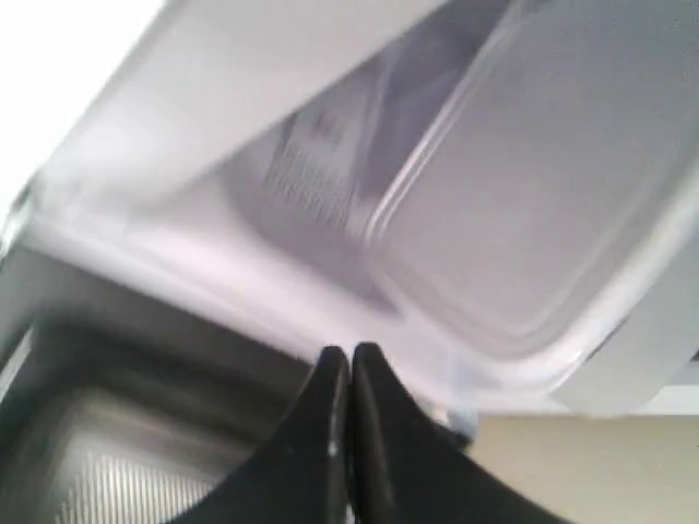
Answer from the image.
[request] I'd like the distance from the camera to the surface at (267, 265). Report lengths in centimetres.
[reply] 22.2 centimetres
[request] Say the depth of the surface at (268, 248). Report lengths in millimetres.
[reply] 233 millimetres
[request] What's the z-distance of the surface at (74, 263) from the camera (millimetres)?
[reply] 178 millimetres
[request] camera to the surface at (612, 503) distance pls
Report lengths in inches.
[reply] 9.3 inches
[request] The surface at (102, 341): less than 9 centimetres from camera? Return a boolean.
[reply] false
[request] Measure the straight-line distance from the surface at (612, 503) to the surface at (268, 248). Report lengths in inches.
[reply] 7.3 inches
